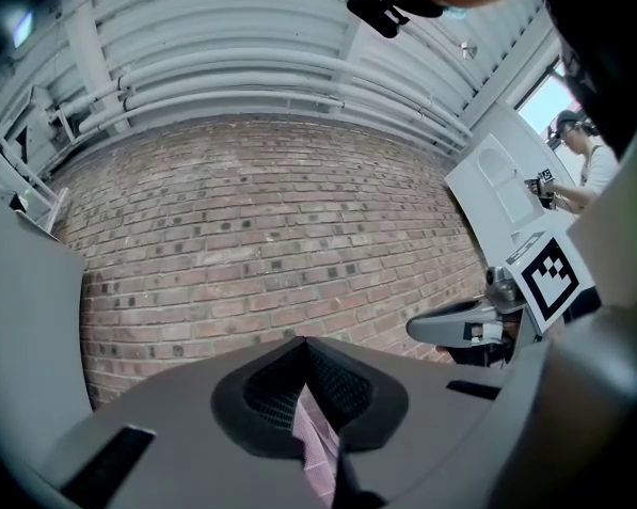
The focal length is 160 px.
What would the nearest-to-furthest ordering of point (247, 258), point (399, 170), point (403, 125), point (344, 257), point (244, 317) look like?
1. point (244, 317)
2. point (247, 258)
3. point (344, 257)
4. point (399, 170)
5. point (403, 125)

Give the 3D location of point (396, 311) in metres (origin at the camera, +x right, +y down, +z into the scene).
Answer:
(0.322, 0.231, 0.608)

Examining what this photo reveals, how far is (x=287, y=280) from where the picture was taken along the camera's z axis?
0.535 metres

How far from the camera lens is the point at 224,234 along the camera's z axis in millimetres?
529

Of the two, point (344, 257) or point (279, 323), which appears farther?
point (344, 257)

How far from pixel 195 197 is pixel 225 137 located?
0.475m

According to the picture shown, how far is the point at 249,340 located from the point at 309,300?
23.5cm

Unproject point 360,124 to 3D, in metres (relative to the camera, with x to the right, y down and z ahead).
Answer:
(0.380, -1.151, 1.184)

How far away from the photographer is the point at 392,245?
2.379ft

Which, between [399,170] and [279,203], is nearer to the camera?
[279,203]

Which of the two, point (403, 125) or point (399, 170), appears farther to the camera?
point (403, 125)

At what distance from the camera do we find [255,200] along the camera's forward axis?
0.615 m

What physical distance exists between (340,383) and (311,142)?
110.0cm

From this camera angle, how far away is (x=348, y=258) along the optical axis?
24.86 inches

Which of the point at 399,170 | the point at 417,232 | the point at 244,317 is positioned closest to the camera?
the point at 244,317

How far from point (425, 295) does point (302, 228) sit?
0.645 meters

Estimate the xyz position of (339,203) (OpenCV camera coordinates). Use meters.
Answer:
(0.101, -0.239, 0.730)

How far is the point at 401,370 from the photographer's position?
5.9cm

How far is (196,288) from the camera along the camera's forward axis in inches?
17.17

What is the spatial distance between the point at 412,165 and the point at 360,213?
88.2 cm

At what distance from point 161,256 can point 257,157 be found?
2.066 ft

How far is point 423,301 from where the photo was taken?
0.665m

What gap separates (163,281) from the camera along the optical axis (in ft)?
1.332
